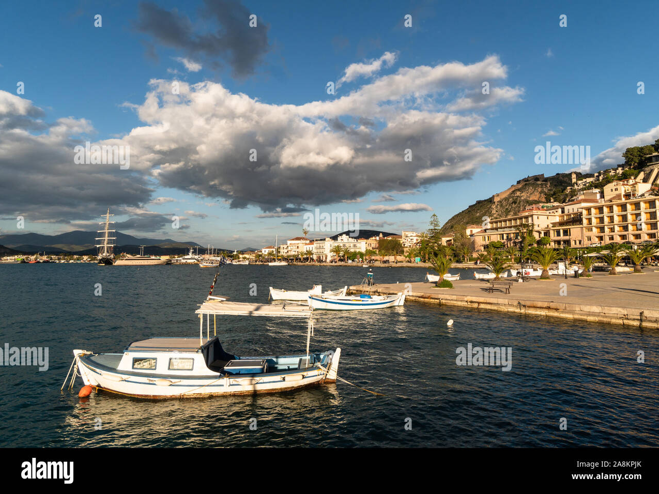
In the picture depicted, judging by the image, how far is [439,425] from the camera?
1306 centimetres

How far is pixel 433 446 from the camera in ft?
37.7

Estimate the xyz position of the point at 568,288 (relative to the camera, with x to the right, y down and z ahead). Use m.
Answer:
(30.19, 5.29, 42.48)

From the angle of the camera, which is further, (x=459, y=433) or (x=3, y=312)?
(x=3, y=312)

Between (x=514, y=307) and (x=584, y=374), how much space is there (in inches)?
678

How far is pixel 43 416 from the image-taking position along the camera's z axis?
1438 centimetres

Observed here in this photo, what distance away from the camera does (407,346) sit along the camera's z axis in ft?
79.9

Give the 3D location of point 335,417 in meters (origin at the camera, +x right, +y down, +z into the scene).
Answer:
(0.26, 7.07, 14.01)

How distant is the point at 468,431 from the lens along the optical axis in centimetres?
1245

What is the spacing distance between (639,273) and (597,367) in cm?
5894

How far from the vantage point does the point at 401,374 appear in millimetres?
18689

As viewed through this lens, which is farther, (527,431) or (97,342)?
(97,342)

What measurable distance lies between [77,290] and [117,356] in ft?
189

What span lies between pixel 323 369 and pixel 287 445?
5.51 metres

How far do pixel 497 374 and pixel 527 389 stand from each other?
84.1 inches

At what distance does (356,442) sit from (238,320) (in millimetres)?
26217

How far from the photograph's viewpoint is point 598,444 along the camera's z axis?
451 inches

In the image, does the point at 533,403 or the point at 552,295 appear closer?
the point at 533,403

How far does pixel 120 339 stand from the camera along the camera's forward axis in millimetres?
27247

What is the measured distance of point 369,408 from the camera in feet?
48.1

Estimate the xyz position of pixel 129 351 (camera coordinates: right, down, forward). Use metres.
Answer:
(-9.24, 4.84, 15.73)
